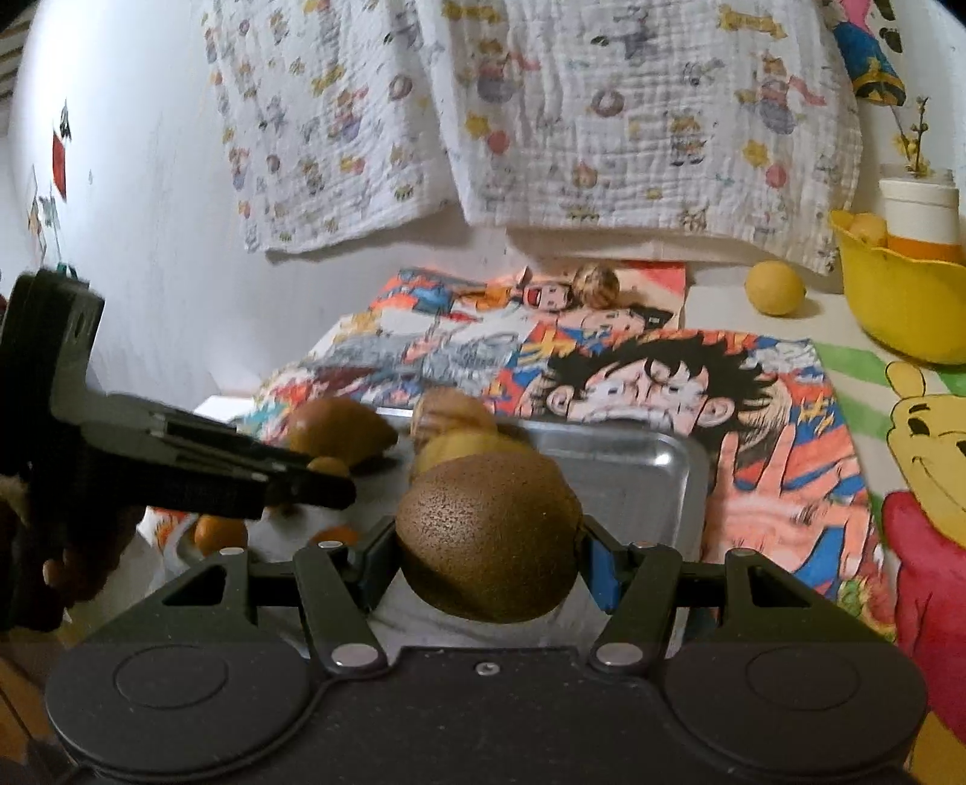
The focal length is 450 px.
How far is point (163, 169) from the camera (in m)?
0.791
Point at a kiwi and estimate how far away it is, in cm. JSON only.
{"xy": [484, 527], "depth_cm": 11.1}
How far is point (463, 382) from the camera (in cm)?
37.9
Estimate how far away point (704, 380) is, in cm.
30.7
